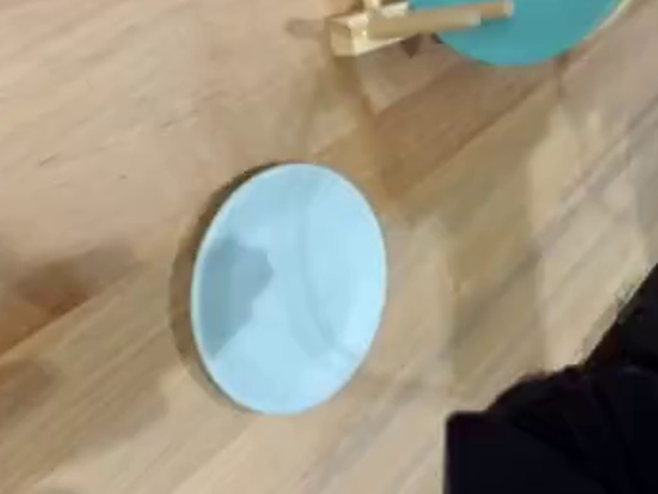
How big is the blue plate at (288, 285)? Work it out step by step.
Actual size: about 11.3 cm
Edge pixels: (287, 164), (287, 412)
Apparent size = 412 - 164 = 248 px
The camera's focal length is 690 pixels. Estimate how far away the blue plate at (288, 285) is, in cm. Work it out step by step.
Distance from the camera = focal length * actual size / apparent size = 690 * 11.3 / 248 = 31.4 cm
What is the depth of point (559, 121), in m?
0.49
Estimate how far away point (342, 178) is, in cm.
32.5
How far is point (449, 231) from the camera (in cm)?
41.2
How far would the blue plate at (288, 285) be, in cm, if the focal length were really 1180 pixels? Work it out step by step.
Distance from the camera = focal length * actual size / apparent size = 1180 * 11.3 / 248 = 53.8 cm
